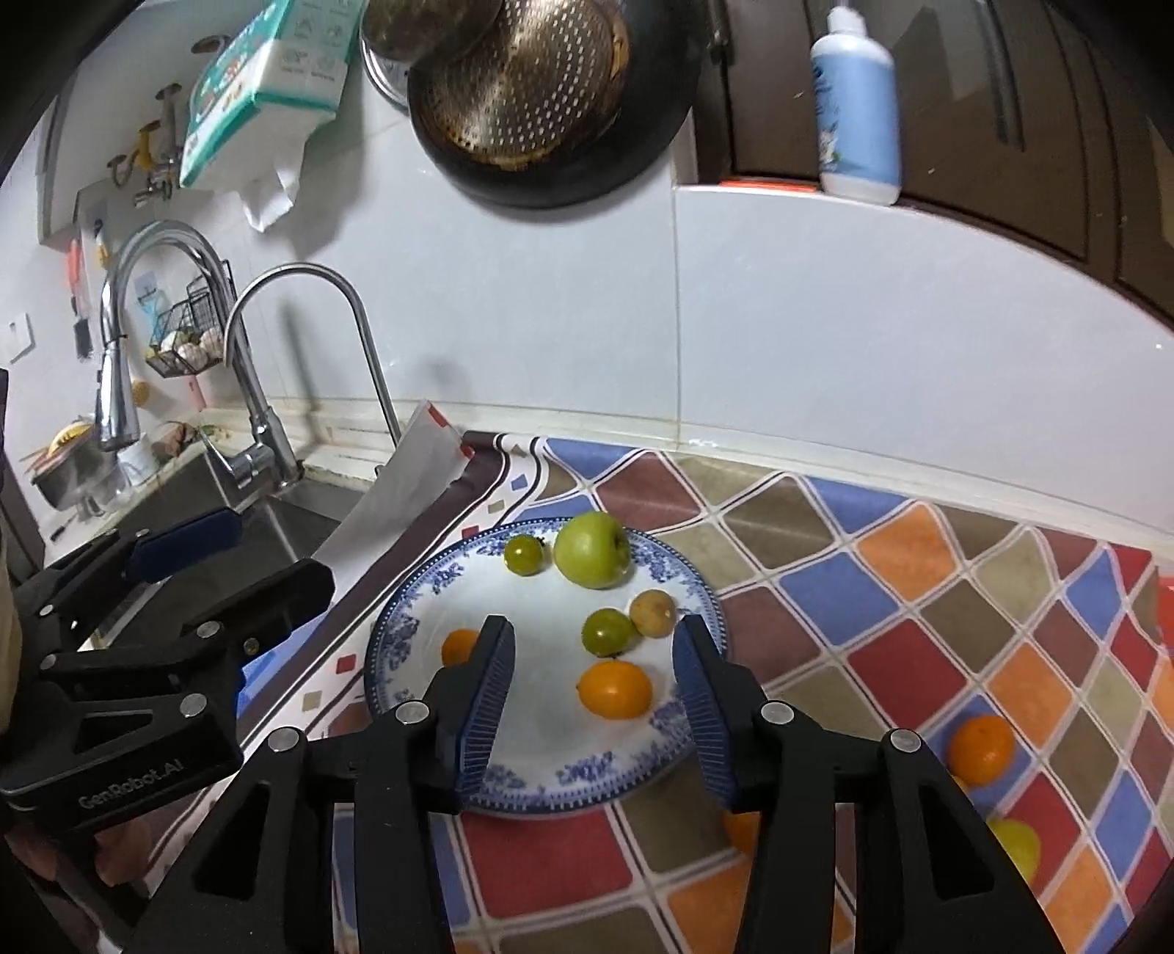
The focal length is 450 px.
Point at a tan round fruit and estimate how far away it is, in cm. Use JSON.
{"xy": [651, 613], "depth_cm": 25.1}
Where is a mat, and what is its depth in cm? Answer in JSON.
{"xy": [917, 671], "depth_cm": 21.3}
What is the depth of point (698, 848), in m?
0.159
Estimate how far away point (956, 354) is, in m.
0.228
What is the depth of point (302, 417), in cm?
55.5
